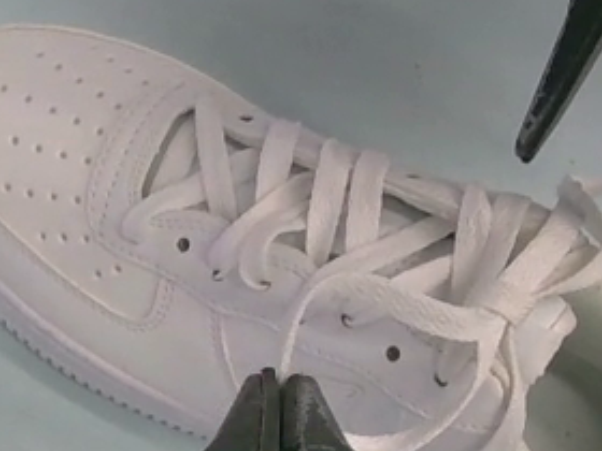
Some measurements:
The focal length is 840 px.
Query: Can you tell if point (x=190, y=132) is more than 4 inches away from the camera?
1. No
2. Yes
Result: 2. Yes
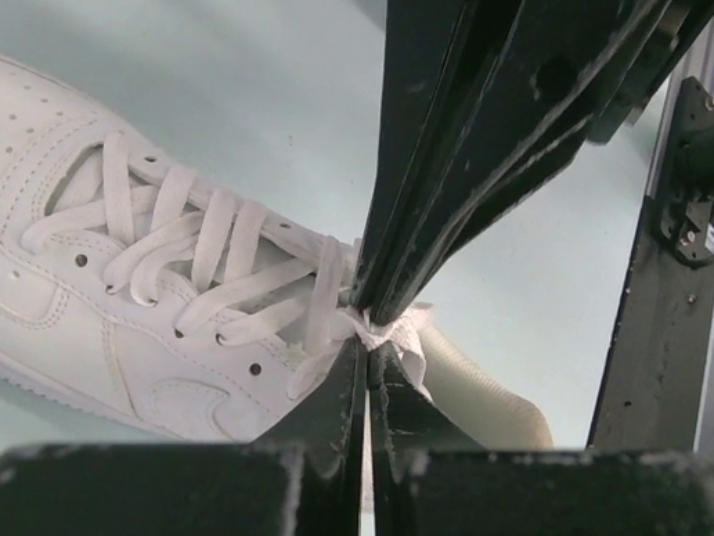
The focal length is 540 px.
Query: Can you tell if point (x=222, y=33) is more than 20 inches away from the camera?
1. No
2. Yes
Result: 1. No
